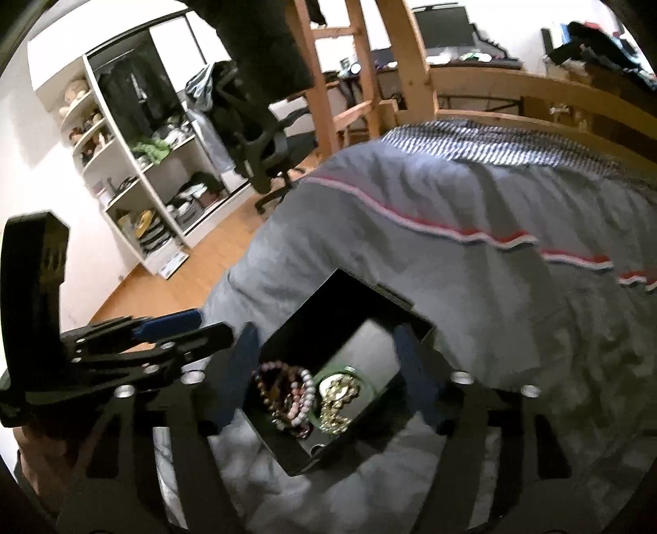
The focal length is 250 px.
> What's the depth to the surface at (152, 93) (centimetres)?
124.7 cm
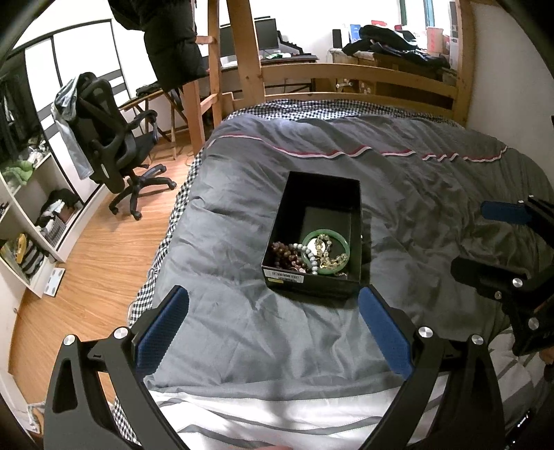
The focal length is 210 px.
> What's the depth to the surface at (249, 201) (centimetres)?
33.2 cm
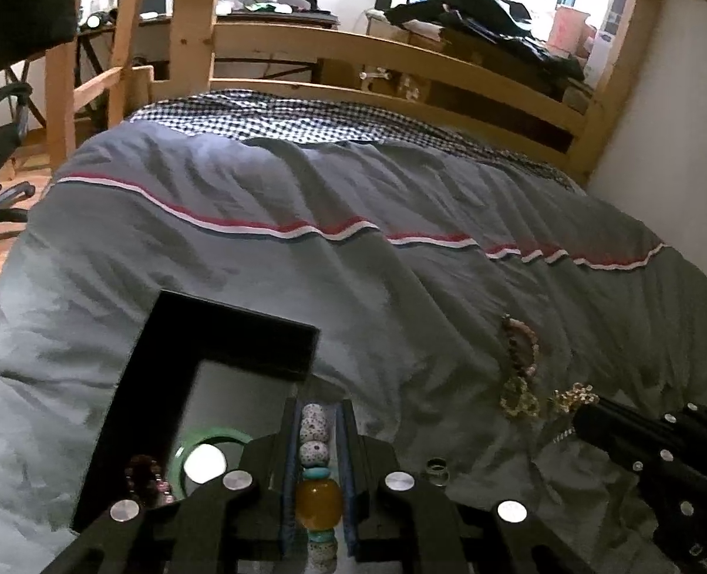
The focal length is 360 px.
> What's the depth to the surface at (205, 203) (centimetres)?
36.8 cm
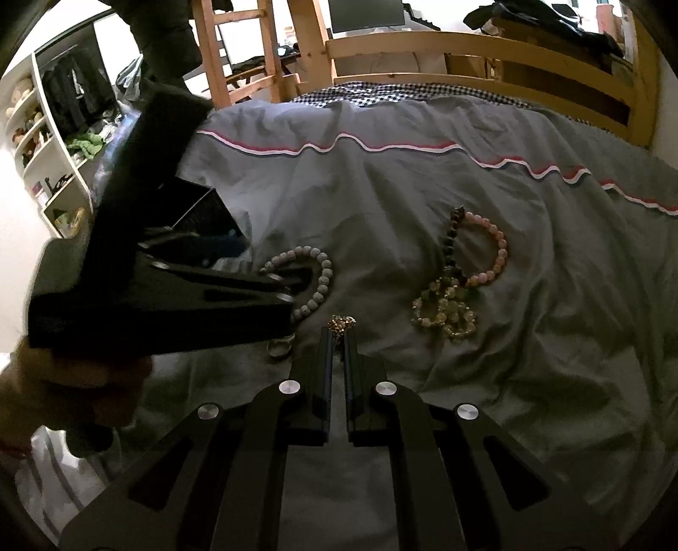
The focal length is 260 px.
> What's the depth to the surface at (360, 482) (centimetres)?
11.4 cm
